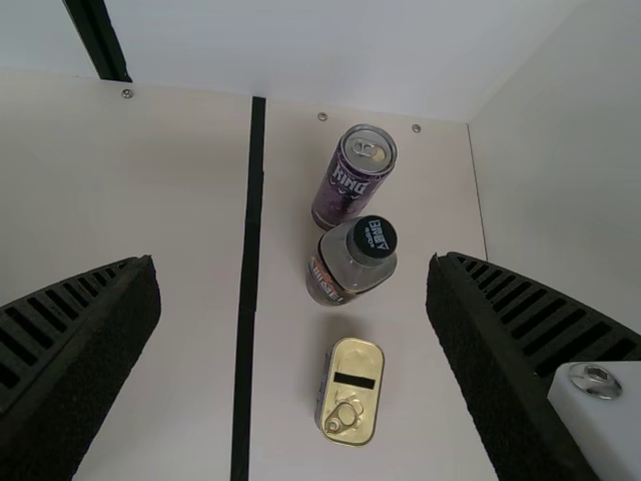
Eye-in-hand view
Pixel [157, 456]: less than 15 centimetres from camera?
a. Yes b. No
b.
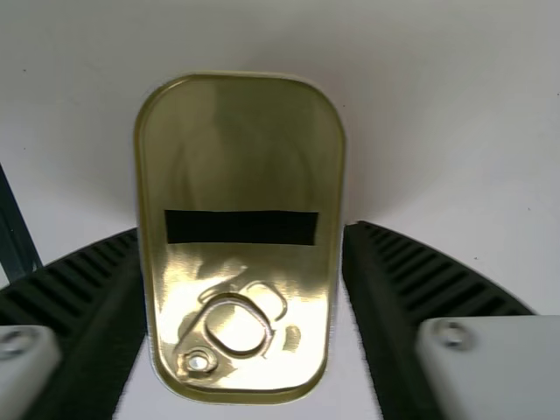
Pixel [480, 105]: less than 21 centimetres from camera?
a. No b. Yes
b.
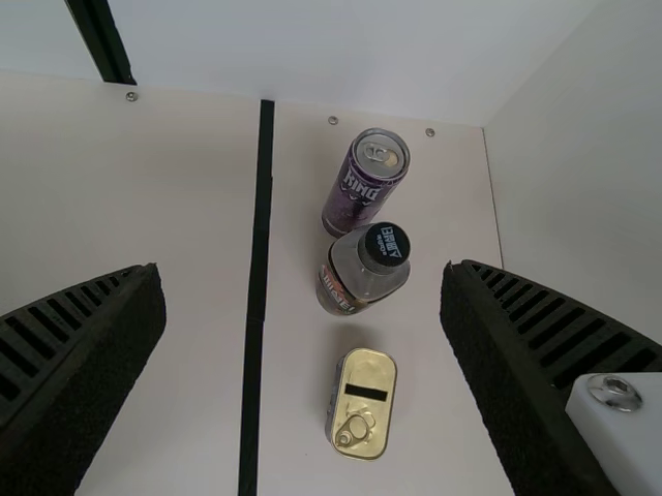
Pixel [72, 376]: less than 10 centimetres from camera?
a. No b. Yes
b.
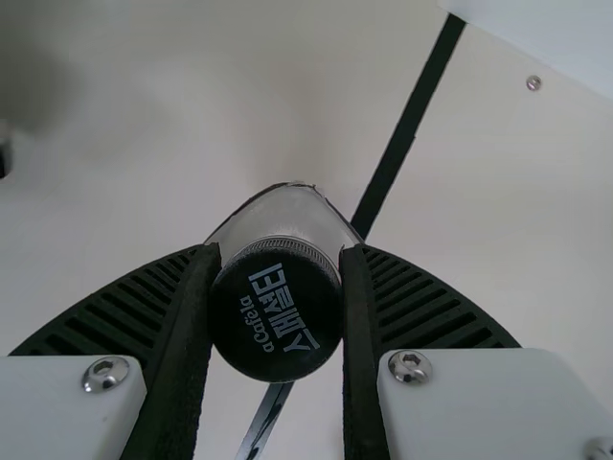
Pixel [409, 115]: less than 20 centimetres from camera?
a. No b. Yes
a.
